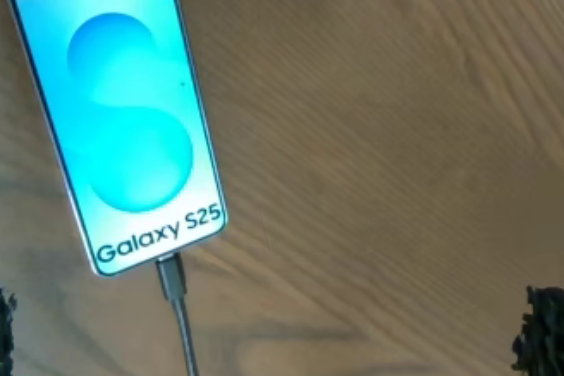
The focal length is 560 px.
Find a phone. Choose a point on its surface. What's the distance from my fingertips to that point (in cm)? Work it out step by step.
Where the fingertips would meet: at (259, 320), depth ~ 9.5 cm
Phone: at (97, 11), depth ~ 24.0 cm
Forward = object depth - fingertip depth = 24.0 - 9.5 = 14.5 cm
Right of the fingertips ~ -7.1 cm
Down from the fingertips ~ -8.2 cm
Total distance = sqrt(forward**2 + right**2 + down**2) = sqrt(14.5**2 + (-7.1)**2 + (-8.2)**2) = 18.1 cm
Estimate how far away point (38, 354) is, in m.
0.26
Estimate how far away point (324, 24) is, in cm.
30.8
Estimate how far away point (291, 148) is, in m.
0.31
